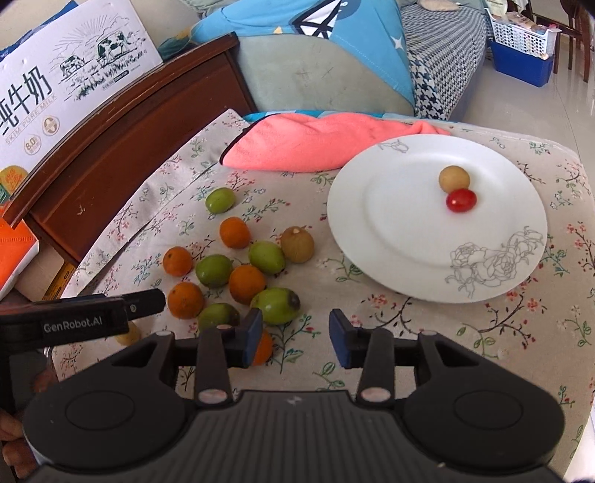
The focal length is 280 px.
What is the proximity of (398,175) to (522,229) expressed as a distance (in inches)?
5.33

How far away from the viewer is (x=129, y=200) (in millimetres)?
372

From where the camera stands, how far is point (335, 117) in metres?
0.339

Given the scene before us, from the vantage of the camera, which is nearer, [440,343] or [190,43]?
[440,343]

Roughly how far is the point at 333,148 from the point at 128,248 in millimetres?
316

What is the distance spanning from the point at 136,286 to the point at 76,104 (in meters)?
0.319

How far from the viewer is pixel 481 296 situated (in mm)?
154

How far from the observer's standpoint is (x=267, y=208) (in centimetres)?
29.9

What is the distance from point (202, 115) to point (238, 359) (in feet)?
1.553

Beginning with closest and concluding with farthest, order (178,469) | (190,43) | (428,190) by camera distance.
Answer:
(178,469), (428,190), (190,43)

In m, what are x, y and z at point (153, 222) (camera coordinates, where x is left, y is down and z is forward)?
(0.207, -0.042, 0.373)

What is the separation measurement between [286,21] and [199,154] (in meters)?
0.266

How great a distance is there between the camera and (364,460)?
38 millimetres

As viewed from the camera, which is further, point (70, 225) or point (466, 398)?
point (70, 225)

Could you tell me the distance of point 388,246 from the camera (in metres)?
0.213

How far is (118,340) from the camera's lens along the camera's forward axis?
22.8cm

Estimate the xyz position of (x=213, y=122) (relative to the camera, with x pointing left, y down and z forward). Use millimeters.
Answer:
(145, -232, 450)

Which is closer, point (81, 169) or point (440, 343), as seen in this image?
point (440, 343)

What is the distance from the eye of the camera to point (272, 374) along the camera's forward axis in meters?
0.185

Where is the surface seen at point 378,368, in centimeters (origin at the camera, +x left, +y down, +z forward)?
(-2.3, 3.2, 6.8)

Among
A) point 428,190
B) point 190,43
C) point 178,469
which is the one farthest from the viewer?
point 190,43

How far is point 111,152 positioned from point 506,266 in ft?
1.632

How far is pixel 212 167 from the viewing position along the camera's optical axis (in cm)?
41.8
